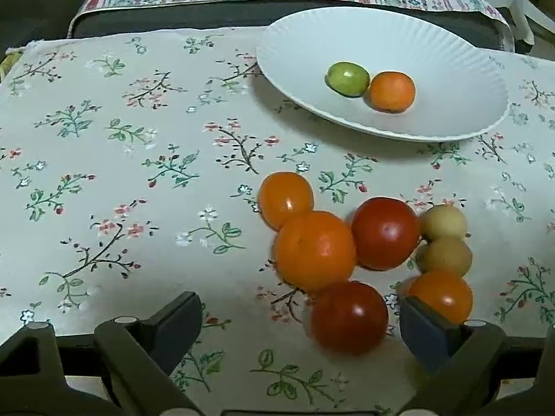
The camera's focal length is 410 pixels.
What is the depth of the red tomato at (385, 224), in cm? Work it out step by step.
True span ≈ 4.0 cm
Opposite edges: (380, 197), (393, 267)
Span in pixels = √((393 − 380)² + (267 − 197)²) = 71 px
Distance = focal length × true span / span in pixels = 410 × 4.0 / 71 = 23.1 cm
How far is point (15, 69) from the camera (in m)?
0.304
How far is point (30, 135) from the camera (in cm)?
27.3
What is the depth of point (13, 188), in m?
0.240
